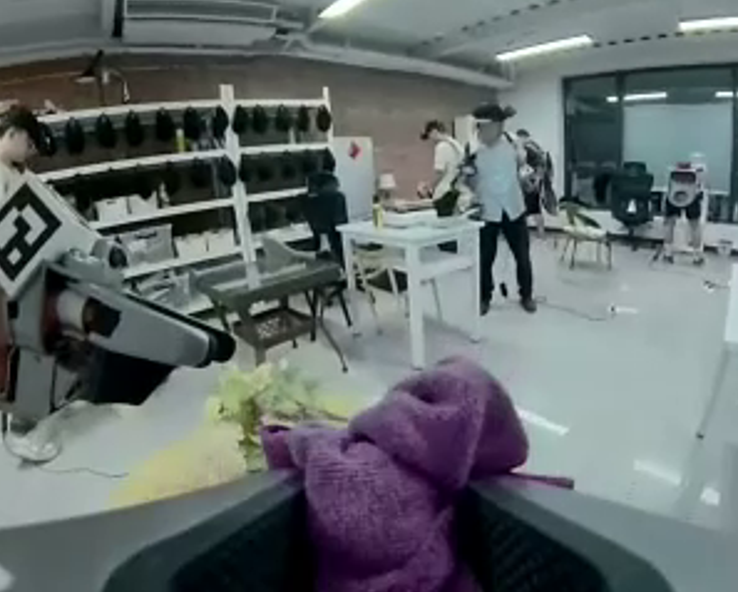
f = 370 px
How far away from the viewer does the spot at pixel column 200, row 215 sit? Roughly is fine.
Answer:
~312 cm
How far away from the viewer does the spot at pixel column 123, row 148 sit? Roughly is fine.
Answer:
~259 cm
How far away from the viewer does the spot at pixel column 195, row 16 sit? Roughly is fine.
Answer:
~248 cm
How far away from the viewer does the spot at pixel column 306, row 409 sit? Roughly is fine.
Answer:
~63 cm
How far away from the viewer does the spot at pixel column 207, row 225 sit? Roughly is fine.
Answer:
~317 cm
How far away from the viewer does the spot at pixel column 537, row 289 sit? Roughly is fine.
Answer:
~331 cm
